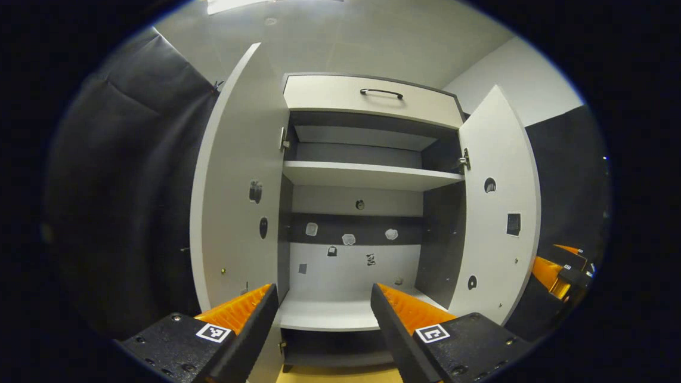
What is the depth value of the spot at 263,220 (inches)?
Approx. 11.3 in.

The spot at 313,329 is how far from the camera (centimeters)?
Approx. 36.0 cm.

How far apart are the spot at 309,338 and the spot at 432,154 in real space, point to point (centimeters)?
Approx. 83.3 cm.

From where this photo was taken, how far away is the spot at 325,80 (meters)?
Approx. 0.428 m.

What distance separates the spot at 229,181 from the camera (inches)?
Approx. 6.9 in.

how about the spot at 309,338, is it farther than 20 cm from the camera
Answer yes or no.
Yes.

